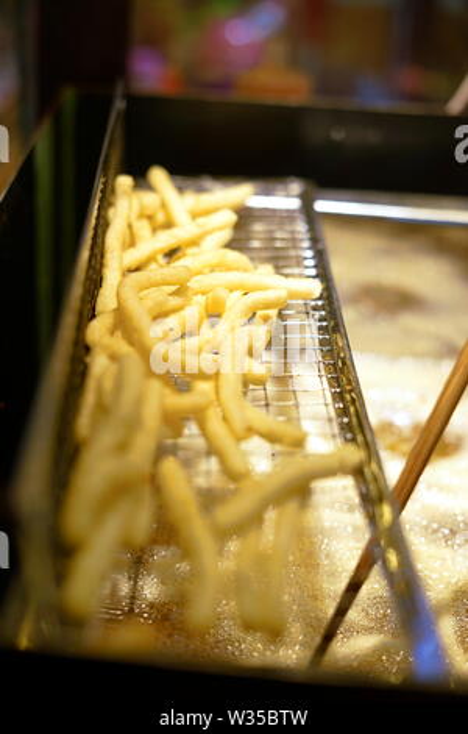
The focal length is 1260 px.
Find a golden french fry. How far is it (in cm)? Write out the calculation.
Position in the image: (103, 455)
Edges: (69, 544), (139, 359)
Size in pixels = sqrt((139 - 69)^2 + (544 - 359)^2) = 198 px
True size ≈ 9.2 cm
Depth = focal length * true size / size in pixels = 1260 * 9.2 / 198 = 58.5 cm
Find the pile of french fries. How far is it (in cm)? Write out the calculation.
Position in the image: (158, 405)
Edges: (163, 171), (191, 630)
Size in pixels = sqrt((191 - 163)^2 + (630 - 171)^2) = 460 px
True size ≈ 23.8 cm
Depth = focal length * true size / size in pixels = 1260 * 23.8 / 460 = 65.2 cm
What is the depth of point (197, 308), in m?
0.731
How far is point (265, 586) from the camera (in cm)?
59.8
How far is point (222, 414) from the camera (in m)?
0.668
